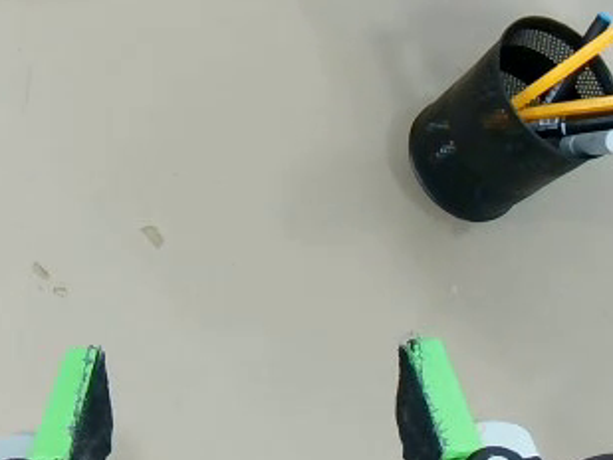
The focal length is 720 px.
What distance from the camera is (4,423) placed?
1.000ft

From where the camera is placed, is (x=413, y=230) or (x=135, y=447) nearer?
(x=135, y=447)

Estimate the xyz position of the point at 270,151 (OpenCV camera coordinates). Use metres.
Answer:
(-0.019, -0.043, 0.391)

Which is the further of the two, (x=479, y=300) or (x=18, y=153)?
(x=479, y=300)

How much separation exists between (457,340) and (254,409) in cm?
12.2

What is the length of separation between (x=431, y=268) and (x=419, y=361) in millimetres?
265

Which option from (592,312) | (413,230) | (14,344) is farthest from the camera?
(592,312)

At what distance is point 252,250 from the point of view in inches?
14.59

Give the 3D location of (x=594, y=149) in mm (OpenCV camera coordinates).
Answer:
(145, -38, 339)

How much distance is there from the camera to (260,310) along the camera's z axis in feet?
1.19

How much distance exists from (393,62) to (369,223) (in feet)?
0.36

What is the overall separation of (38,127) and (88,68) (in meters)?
0.04

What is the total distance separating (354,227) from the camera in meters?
0.39

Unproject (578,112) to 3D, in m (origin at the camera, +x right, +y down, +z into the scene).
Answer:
(0.143, -0.059, 0.354)

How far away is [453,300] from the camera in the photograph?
1.319 ft

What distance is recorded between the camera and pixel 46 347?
1.053 feet

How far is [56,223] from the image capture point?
1.113ft

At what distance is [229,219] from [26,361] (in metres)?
0.13

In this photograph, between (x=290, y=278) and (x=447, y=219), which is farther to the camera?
(x=447, y=219)

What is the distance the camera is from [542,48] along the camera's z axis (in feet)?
1.22

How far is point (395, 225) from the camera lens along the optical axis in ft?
1.32

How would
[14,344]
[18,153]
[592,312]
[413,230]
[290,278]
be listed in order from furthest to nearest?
[592,312] > [413,230] > [290,278] > [18,153] > [14,344]

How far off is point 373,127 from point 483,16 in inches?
5.29
